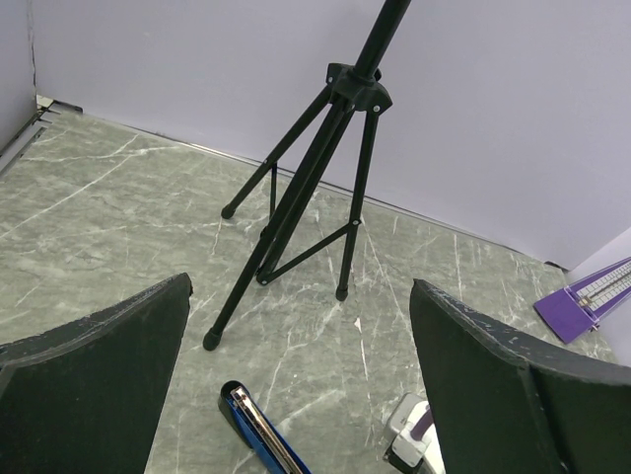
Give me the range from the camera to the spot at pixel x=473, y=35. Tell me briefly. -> It's 0.581 m away.
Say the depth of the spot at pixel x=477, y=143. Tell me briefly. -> Depth: 0.716 m.
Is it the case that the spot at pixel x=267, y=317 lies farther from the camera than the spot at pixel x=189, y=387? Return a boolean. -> true
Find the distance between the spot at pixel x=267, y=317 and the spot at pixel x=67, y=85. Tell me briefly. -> roughly 0.500 m
